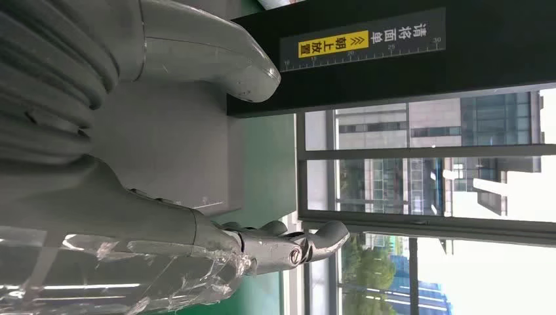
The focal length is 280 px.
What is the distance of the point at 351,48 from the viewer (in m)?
0.375

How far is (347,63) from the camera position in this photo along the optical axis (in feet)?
1.237

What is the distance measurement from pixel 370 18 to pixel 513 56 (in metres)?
0.165

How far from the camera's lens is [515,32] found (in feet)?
0.997

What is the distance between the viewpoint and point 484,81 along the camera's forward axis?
0.315 meters

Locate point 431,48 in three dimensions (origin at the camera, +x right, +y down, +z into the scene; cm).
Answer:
(18.5, -13.5, 33.7)

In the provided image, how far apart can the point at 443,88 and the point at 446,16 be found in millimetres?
86

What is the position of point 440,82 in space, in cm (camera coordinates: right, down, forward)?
(19.5, -9.3, 33.3)

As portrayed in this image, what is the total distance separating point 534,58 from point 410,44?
4.88 inches

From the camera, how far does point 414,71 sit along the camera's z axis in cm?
34.4

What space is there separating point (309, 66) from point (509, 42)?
0.227 m

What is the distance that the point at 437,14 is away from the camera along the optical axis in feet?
1.093

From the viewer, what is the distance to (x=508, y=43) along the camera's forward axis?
1.005 ft

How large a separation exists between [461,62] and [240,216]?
0.424 m

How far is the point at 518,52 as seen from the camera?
30.3 cm

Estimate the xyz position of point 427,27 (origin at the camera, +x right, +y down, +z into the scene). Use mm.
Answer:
(181, -160, 338)

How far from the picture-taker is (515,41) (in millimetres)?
304
